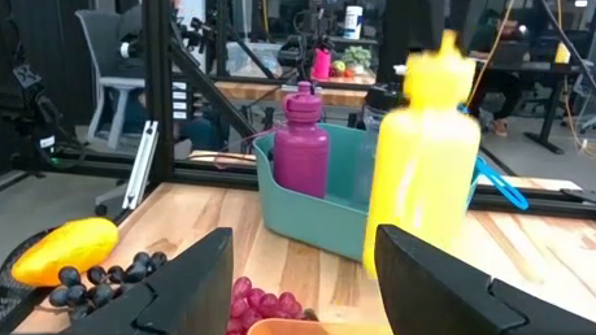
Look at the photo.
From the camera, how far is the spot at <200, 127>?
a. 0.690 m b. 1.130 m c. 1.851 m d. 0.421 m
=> c. 1.851 m
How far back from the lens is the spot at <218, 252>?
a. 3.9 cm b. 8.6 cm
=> b. 8.6 cm
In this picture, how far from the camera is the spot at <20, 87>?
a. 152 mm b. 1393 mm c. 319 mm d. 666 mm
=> d. 666 mm
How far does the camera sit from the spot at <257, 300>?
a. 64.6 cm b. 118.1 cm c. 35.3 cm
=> c. 35.3 cm
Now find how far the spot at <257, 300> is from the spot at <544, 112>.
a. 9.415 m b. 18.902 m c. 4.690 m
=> c. 4.690 m
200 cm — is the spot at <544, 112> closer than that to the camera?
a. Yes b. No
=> b. No
